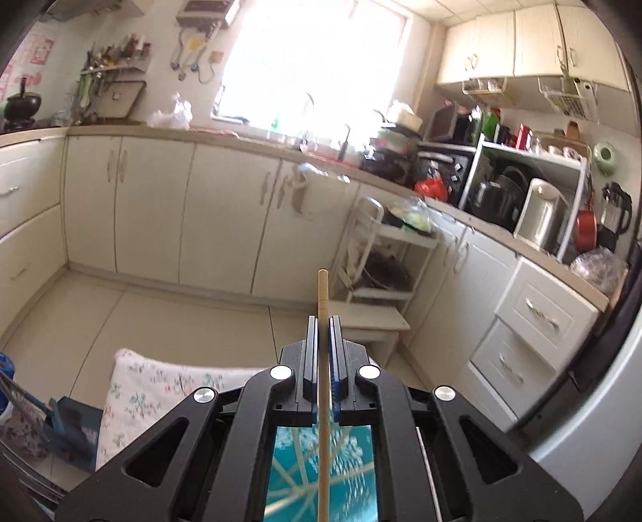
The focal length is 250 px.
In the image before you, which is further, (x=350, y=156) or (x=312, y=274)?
(x=350, y=156)

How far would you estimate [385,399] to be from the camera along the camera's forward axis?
0.222 ft

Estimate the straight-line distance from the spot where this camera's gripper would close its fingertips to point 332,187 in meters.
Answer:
0.863

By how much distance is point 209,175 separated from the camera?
90.8 cm

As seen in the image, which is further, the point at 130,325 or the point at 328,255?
the point at 328,255

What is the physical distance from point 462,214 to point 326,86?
1.194 m

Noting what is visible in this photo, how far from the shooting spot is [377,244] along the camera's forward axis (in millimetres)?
1183

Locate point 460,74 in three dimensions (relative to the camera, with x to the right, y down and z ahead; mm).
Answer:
(931, -1232, 1076)

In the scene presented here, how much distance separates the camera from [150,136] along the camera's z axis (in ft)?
2.466

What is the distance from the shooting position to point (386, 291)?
1072 mm

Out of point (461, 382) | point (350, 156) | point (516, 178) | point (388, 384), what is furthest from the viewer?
point (350, 156)

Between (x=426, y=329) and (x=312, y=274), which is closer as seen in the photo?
(x=426, y=329)

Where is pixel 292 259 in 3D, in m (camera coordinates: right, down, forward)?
(-0.129, -0.007, 1.178)

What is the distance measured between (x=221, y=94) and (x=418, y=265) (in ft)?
5.045

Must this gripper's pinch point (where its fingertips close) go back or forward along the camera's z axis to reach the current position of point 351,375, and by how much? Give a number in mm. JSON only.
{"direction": "back", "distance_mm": 46}

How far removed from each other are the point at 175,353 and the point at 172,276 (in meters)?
0.413

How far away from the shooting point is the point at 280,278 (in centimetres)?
120.8

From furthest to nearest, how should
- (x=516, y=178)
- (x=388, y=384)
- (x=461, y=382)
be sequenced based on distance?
(x=516, y=178) → (x=461, y=382) → (x=388, y=384)

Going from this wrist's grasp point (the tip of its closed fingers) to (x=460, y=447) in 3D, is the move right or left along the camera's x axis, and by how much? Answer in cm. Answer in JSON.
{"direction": "right", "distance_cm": 3.8}

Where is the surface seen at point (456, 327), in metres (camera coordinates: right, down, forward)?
(0.572, 0.279, 0.897)

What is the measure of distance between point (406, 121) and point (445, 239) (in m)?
0.807

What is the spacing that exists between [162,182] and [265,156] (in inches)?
18.17

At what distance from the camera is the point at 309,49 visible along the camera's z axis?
1193mm

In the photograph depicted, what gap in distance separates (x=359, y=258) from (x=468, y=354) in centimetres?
62.3

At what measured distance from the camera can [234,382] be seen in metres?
0.352

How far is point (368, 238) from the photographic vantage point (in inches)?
38.24

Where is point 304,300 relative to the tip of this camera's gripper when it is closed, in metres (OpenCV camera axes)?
(-0.079, 0.176, 1.177)
